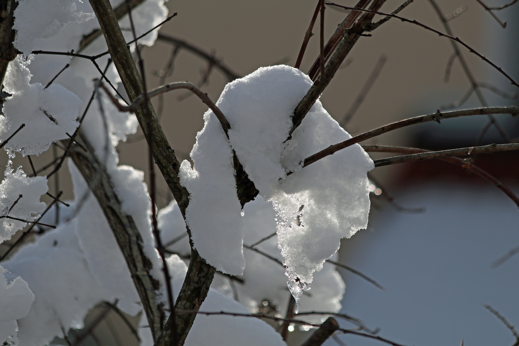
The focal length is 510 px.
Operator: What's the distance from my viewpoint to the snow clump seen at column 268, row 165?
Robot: 0.464 meters
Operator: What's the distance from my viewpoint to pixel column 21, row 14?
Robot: 0.521 meters
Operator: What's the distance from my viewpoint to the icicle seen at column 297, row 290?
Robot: 0.516 meters
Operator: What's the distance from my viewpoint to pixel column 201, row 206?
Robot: 0.478 meters
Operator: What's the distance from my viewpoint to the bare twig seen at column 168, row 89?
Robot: 0.404 meters
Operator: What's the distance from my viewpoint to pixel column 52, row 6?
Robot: 0.539 meters
